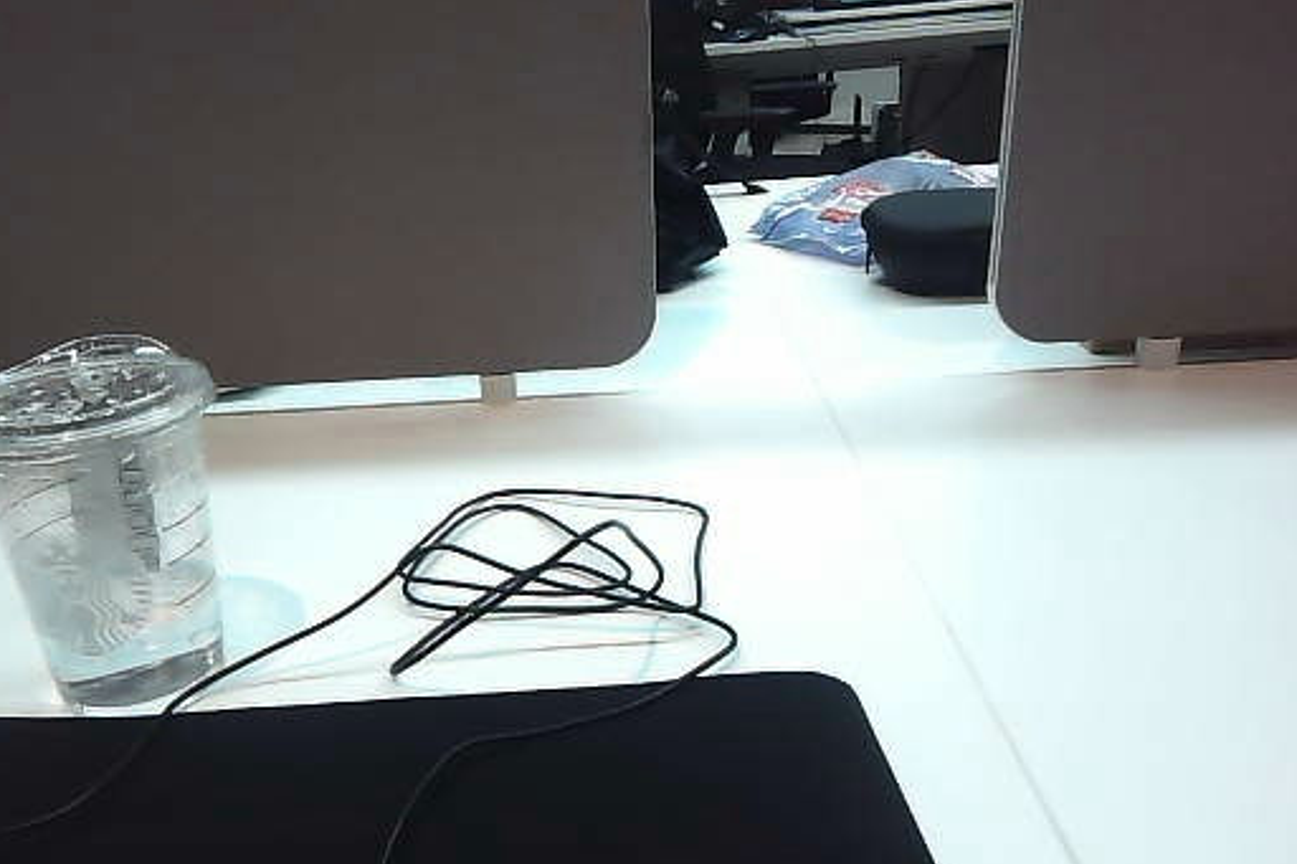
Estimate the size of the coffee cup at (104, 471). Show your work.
Physical size ~ 13.7 cm
Endpoints: (46, 352), (203, 672)
Size in pixels = sqrt((203 - 46)**2 + (672 - 352)**2) = 356 px
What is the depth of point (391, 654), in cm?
46.2
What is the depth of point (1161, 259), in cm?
65.7
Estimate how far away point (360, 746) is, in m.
0.401
